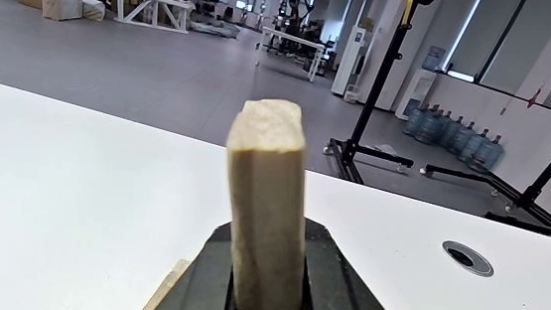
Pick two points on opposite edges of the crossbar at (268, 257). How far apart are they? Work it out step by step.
True size ~ 1.4 cm
Opposite edges: (231, 257), (304, 257)
Size in pixels = 304 - 231 = 73 px
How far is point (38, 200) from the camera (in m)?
0.247
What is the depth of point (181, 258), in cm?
23.6
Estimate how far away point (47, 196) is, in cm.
25.4
